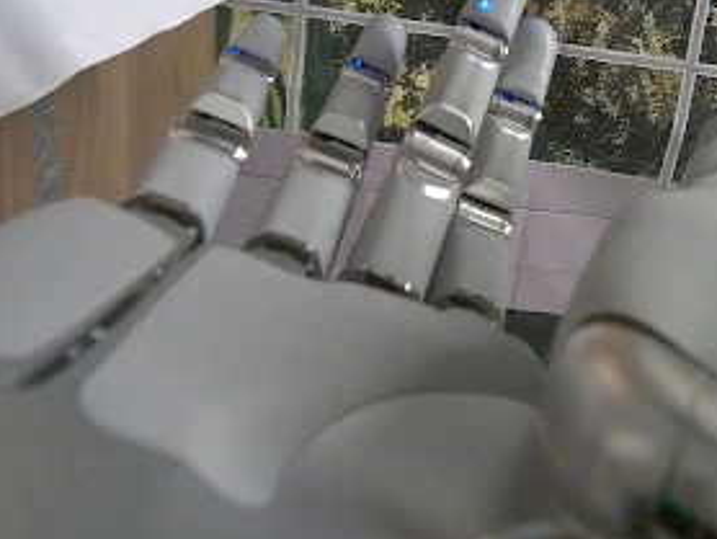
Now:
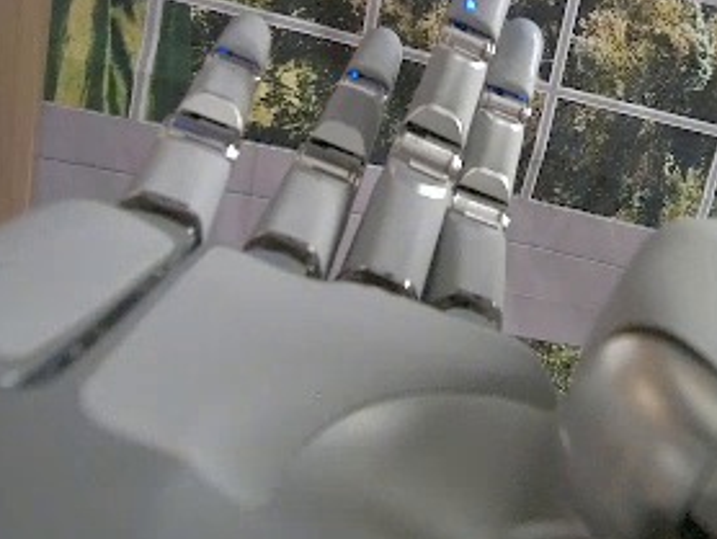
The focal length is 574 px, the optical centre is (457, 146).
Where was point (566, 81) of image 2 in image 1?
[704, 57]
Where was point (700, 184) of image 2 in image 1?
out of view
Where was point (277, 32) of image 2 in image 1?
[410, 37]
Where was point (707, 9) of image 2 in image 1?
out of view
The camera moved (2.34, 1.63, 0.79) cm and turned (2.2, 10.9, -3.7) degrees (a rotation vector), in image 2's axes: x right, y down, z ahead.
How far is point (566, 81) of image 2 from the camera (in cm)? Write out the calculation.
Match in image 1: (704, 57)
Lens distortion: small, but non-square pixels can throw off triangulation
Estimated depth ≈ 60.2 cm
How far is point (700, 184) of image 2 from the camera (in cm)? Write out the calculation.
Match in image 1: out of view, so can't triangulate
Estimated depth ≈ 63.1 cm
